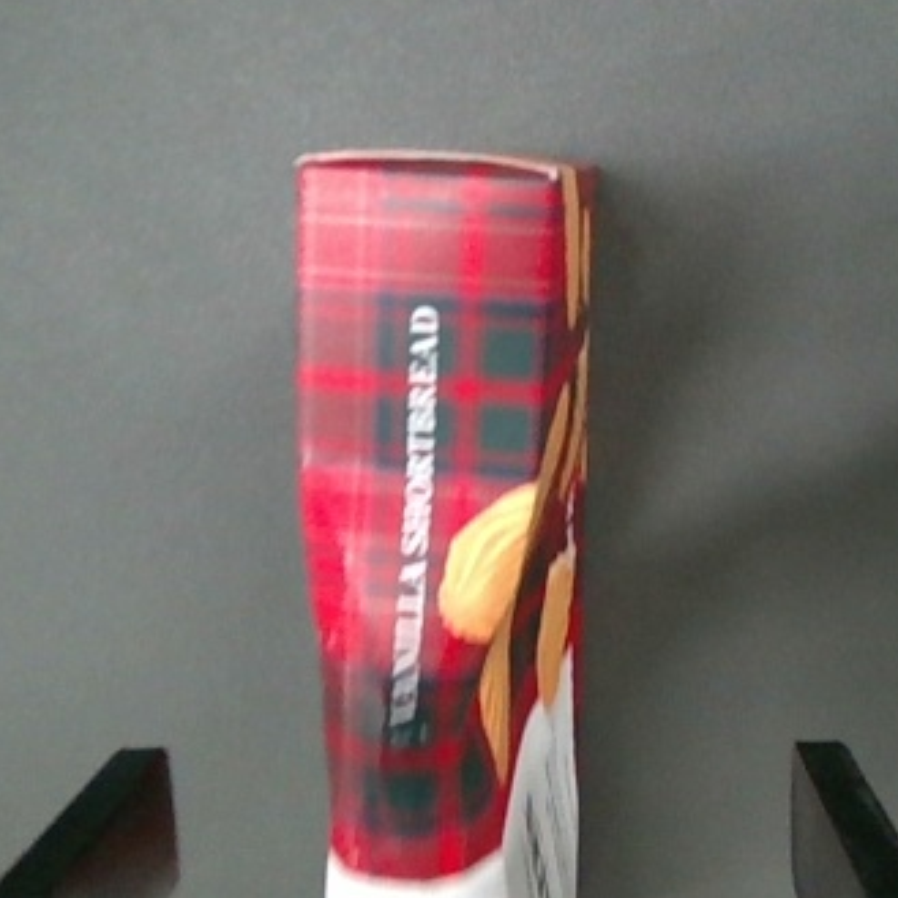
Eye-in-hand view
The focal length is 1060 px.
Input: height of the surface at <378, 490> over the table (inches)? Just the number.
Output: 4.3
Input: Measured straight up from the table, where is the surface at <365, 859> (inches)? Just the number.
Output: 4.4
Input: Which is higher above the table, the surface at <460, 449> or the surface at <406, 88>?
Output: surface at <460, 449>
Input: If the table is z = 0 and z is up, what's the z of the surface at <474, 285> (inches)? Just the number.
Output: 4.3
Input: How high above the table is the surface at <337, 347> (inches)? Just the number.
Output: 4.3
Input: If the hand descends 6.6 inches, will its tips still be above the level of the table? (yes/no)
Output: no
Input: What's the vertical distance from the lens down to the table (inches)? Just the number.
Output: 10.4
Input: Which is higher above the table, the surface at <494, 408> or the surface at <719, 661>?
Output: surface at <494, 408>
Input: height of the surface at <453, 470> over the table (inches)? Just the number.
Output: 4.3
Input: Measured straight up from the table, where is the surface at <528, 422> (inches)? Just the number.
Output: 4.2
